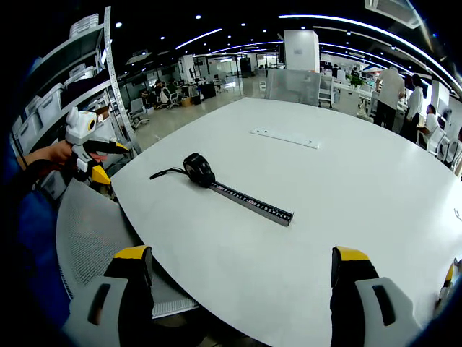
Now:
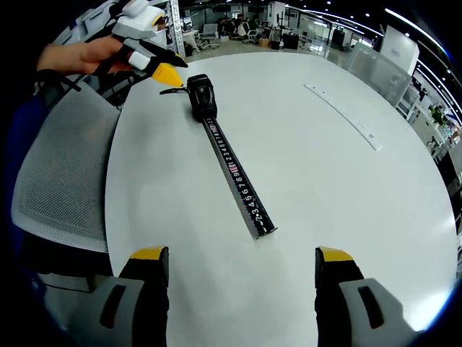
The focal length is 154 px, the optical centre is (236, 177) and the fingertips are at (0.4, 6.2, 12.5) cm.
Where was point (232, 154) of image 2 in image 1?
[243, 195]
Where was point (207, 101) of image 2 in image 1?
[208, 171]
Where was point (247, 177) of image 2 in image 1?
[261, 201]
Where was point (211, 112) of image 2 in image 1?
[211, 178]
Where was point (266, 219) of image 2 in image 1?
[285, 213]
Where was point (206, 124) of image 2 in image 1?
[213, 187]
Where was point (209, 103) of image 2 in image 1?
[209, 172]
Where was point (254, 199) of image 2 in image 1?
[272, 209]
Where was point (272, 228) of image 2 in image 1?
[291, 215]
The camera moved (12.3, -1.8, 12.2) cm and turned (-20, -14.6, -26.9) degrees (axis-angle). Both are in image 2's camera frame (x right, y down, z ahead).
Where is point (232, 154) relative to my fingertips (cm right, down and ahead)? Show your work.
Match in image 1: (243, 195)
Lens distortion: small
Without the rotation = (243, 195) rotated by (20, 14.6, 26.9) degrees = (286, 153)
Shift in x = 286 - 232 = 54 px
Pixels from centre = 286 - 236 = 50 px
Depth = (focal length · move right - pixels from centre · move ahead) / shift = (154 · 12.3 - 50 · 12.2) / 54 = (1894.2 - 610) / 54 = 1284.2 / 54 = 23.8 cm
Right of the camera = (x - centre x) · depth / focal length = (232 - 236) · 23.8 / 154 = -0.6 cm
Down from the camera = (y - centre y) · depth / focal length = (154 - 177) · 23.8 / 154 = -3.6 cm
From the fingertips = (right, down, depth) - fingertips = (-0.6, -3.6, 23.8) - (0.4, 6.2, 12.5) = (-1.0, -9.8, 11.3) cm
Between the fingers? no
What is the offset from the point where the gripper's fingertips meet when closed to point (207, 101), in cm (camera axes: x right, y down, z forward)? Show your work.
Match in image 1: (208, 171)
Lens distortion: small
Without the rotation = (208, 171) rotated by (20, 14.6, 26.9) degrees = (265, 112)
Shift in x = 265 - 207 = 58 px
Pixels from centre = 265 - 236 = 29 px
Depth = (focal length · move right - pixels from centre · move ahead) / shift = (154 · 12.3 - 29 · 12.2) / 58 = (1894.2 - 353.8) / 58 = 1540.4 / 58 = 26.6 cm
Right of the camera ≈ -5.5 cm
Down from the camera ≈ -14.5 cm
From the fingertips = (right, down, depth) - fingertips = (-5.5, -14.5, 26.6) - (0.4, 6.2, 12.5) = (-5.9, -20.7, 14.1) cm
Between the fingers? no
